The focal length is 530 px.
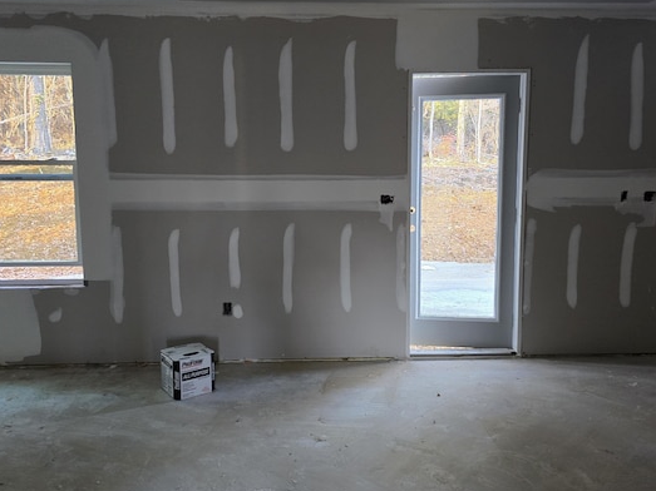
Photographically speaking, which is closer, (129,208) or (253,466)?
(253,466)

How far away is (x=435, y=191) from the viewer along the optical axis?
412 cm

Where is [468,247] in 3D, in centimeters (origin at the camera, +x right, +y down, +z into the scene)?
(109, 1, 419)

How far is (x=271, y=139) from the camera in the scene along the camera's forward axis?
12.5 feet

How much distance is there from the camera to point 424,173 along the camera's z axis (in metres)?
4.10

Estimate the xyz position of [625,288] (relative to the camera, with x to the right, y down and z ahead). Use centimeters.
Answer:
(224, 32, 409)

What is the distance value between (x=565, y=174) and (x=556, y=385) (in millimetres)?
1510

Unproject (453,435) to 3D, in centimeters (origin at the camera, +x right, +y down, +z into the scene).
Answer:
(68, 104, 296)

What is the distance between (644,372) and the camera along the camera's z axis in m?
3.81

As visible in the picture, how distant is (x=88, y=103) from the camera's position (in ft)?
12.0

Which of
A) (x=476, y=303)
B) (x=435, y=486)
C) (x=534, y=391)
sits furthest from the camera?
(x=476, y=303)

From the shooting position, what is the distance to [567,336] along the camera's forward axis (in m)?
4.12

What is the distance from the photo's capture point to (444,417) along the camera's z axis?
10.4 ft

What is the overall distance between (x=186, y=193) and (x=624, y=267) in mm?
3296

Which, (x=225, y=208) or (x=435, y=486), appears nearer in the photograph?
(x=435, y=486)

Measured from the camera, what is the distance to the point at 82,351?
3901 mm

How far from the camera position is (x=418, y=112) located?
401 cm

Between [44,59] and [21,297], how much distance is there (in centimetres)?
169

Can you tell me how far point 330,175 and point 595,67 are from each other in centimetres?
206

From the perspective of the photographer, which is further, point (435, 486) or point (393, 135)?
point (393, 135)

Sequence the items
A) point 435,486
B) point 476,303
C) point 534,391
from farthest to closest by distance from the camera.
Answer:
point 476,303 → point 534,391 → point 435,486

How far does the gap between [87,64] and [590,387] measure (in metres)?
4.02

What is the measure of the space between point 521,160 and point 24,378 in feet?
12.6
